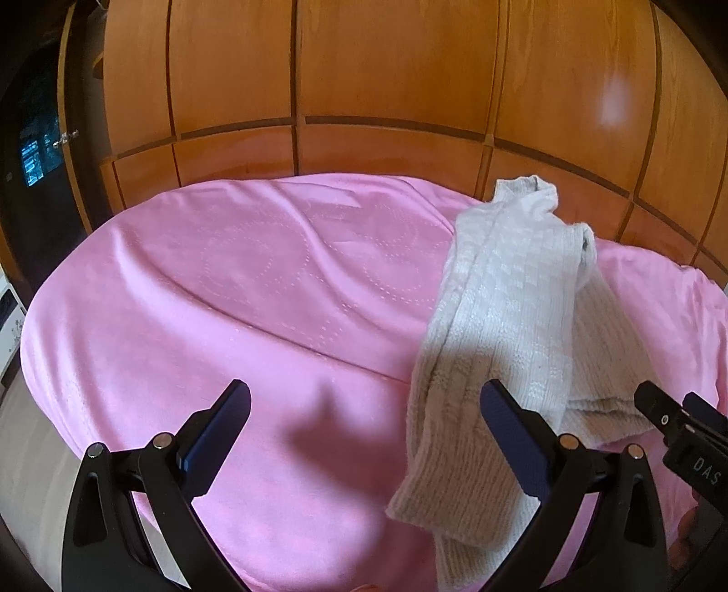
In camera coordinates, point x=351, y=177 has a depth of 0.488m.
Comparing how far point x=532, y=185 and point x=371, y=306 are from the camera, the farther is point x=532, y=185.
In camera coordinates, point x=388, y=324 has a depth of 0.265m.
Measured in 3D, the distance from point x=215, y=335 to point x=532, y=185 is 0.575m.
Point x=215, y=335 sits 0.226m from the camera.
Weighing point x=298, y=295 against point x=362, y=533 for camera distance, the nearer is point x=362, y=533.
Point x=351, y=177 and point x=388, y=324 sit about 0.344m from each other.
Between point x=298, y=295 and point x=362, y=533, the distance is 0.228m.
